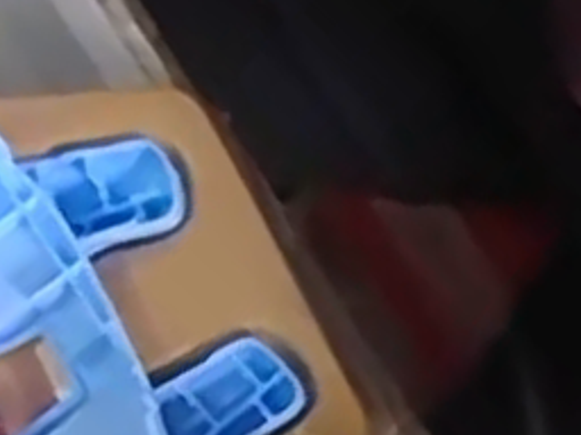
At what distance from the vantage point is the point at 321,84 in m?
0.571

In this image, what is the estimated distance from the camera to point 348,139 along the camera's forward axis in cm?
56.8

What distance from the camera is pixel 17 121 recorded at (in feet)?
1.083

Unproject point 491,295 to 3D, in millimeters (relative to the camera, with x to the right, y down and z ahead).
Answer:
(132, 51, 940)

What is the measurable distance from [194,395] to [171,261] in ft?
0.098

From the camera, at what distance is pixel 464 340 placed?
3.019 feet

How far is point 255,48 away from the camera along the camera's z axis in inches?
22.58

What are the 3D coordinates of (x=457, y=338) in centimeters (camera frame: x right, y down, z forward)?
(10.7, 7.8, 92.2)

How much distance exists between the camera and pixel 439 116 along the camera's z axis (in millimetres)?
567

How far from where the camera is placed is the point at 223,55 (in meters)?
0.572

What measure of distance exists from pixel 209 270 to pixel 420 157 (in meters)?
0.257

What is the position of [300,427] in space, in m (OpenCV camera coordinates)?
(0.002, 0.044, 0.305)

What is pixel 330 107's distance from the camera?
56.9 cm

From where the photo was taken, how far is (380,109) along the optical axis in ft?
1.864
